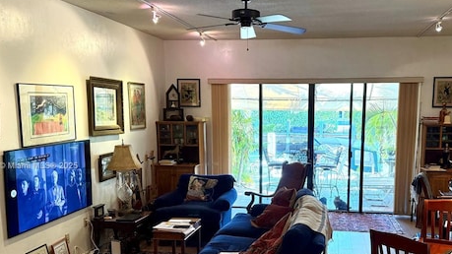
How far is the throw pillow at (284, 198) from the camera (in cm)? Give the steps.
Opposite edges: (272, 197), (295, 197)
True span ≈ 27.8 cm
Apparent span = 295 - 272 = 23 px
Focal length ≈ 410 px
Distance from the camera = focal length * true span / apparent span = 410 * 27.8 / 23 = 495.6 cm
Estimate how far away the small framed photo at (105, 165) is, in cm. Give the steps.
Opposite edges: (104, 153), (107, 180)
True span ≈ 33.9 cm
Apparent span = sqrt((107 - 104)^2 + (180 - 153)^2) = 27 px
Distance from the camera = focal length * true span / apparent span = 410 * 33.9 / 27 = 514.8 cm
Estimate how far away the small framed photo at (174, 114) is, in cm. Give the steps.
Opposite edges: (162, 115), (184, 115)
True span ≈ 36.6 cm
Apparent span = 184 - 162 = 22 px
Distance from the camera = focal length * true span / apparent span = 410 * 36.6 / 22 = 682.1 cm
